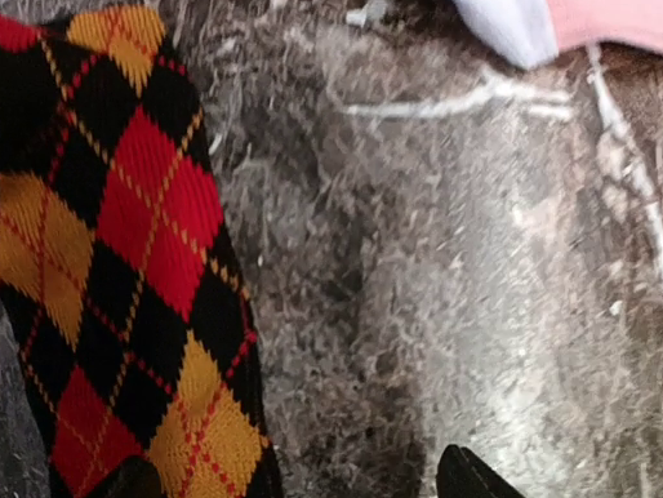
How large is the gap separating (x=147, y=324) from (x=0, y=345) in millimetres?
61

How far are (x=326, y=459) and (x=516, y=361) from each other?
0.058 m

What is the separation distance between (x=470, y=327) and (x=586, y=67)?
9.0cm

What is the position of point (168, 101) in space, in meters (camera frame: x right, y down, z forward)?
(-0.043, -0.040, 0.109)

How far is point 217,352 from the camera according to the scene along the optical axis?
0.352ft

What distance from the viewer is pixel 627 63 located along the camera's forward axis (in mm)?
118

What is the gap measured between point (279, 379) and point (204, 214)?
0.047 meters

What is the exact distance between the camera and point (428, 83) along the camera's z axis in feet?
0.387

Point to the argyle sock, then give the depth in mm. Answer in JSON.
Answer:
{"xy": [120, 280], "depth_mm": 106}

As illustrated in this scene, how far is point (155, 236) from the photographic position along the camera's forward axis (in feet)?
0.349

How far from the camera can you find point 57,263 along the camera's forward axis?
105mm

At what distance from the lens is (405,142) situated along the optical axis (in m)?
0.117

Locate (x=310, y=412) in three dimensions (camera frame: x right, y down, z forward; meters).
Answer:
(-0.005, 0.043, 0.112)

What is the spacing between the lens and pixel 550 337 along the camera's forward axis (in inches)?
4.43

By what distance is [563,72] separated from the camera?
0.118m
